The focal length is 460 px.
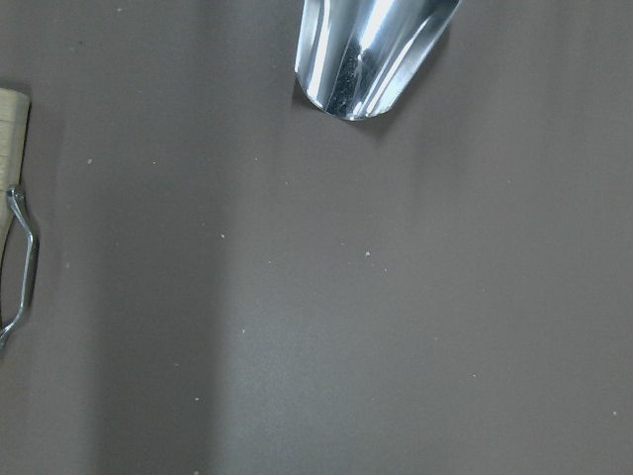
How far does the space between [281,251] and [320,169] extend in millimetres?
64

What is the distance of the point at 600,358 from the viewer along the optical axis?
13.47 inches

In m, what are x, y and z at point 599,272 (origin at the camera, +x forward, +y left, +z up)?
(0.336, -0.208, -0.027)

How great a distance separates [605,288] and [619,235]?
0.133 feet

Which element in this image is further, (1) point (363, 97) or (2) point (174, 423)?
(2) point (174, 423)

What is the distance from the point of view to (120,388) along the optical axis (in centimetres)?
32.8

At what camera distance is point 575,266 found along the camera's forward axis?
1.100ft

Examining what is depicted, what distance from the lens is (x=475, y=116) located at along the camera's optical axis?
32.3 cm

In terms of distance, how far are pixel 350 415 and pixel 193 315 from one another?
136 mm

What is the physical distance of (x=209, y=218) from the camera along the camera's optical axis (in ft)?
1.051

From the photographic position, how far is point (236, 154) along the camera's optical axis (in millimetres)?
318

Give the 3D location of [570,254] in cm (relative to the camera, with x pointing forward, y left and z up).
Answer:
(33.4, -18.5, -1.4)

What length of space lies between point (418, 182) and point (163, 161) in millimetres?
179

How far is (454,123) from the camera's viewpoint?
1.058 feet

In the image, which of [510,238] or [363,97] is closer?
[363,97]

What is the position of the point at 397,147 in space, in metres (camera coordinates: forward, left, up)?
(0.322, -0.056, 0.062)

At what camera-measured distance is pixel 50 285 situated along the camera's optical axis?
1.048ft

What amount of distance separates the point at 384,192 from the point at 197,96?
14.5 cm

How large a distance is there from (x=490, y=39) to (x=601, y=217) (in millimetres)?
152

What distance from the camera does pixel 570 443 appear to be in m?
0.347

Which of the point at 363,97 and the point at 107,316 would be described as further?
the point at 107,316
